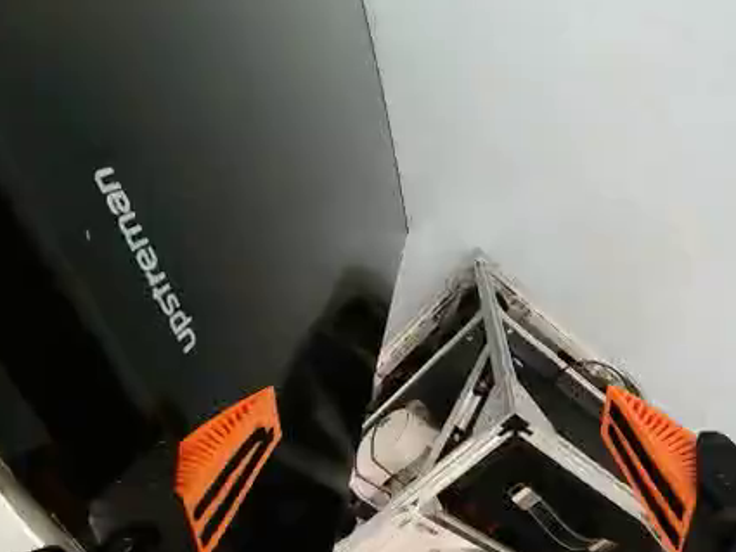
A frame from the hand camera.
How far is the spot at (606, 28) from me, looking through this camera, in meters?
0.710

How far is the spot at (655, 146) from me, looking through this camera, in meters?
0.760

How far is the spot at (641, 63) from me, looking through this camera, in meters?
0.717

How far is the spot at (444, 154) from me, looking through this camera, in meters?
0.841

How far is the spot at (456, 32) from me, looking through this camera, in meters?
0.759

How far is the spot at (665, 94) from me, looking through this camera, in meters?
0.725

